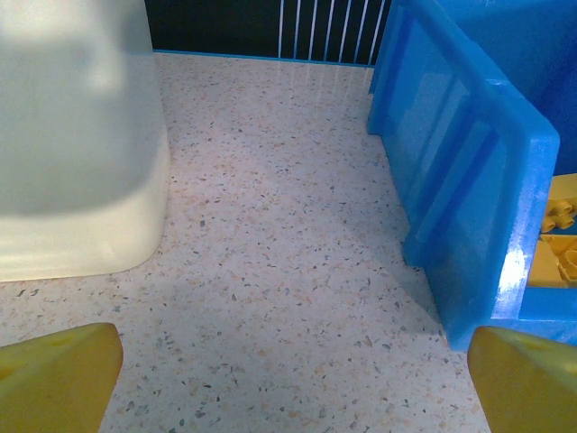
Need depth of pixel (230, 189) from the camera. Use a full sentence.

The distance between the lens and pixel (230, 189) is 24.7 centimetres.

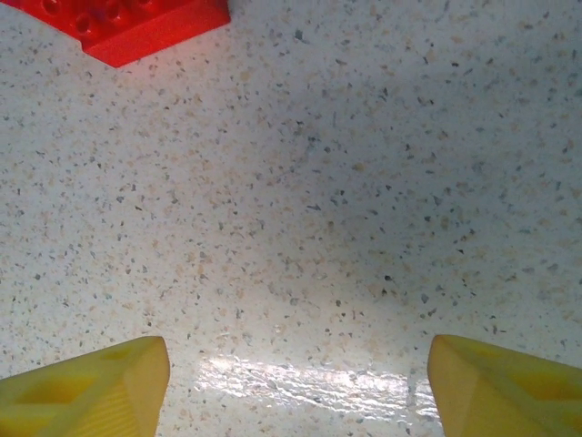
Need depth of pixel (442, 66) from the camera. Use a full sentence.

The distance between the lens and pixel (442, 66) is 12.3 centimetres.

